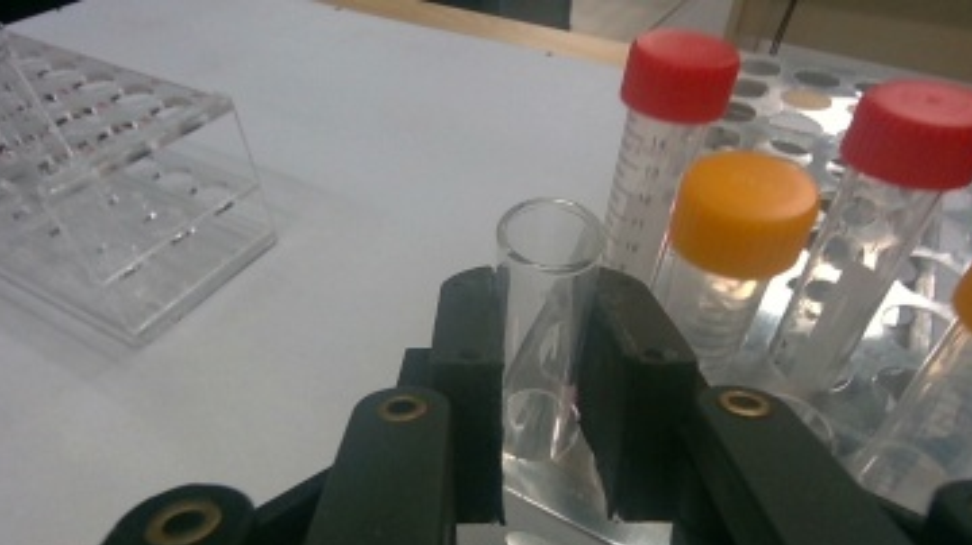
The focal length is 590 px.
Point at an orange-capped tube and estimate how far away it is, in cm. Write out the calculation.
Location: (746, 211)
Opposite edges: (674, 225), (768, 282)
Size in pixels = √((768 - 674)² + (282 - 225)²) = 110 px
Real size ≈ 1.7 cm
Depth = focal length · real size / size in pixels = 590 · 1.7 / 110 = 9.1 cm
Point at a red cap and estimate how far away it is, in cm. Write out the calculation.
Location: (681, 71)
Opposite edges: (627, 63), (729, 88)
Size in pixels = √((729 - 627)² + (88 - 63)²) = 105 px
Real size ≈ 2.0 cm
Depth = focal length · real size / size in pixels = 590 · 2.0 / 105 = 11.2 cm
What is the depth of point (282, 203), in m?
0.30
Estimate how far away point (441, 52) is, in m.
0.44
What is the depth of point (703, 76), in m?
0.11
